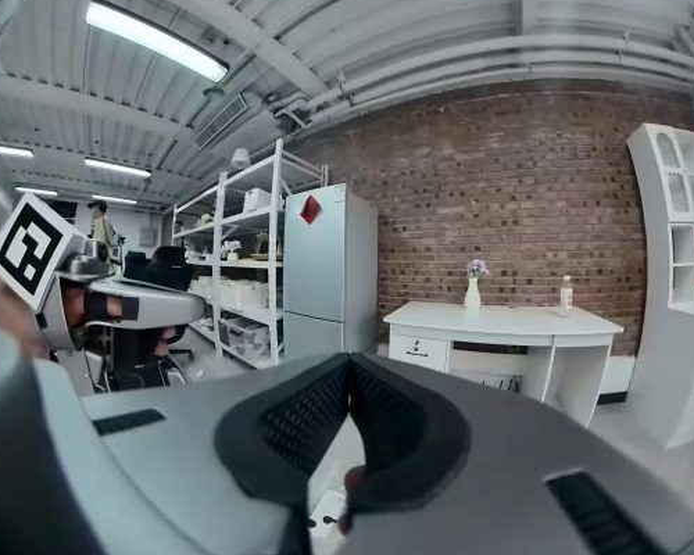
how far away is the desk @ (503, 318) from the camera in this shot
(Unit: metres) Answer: 1.00m
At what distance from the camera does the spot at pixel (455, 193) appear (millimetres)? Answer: 1380mm
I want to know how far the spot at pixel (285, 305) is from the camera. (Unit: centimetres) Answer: 147cm
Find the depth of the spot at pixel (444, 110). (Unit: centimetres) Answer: 133cm
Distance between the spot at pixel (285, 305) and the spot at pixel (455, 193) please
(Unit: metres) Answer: 1.50m
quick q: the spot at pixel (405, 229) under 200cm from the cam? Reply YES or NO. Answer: YES
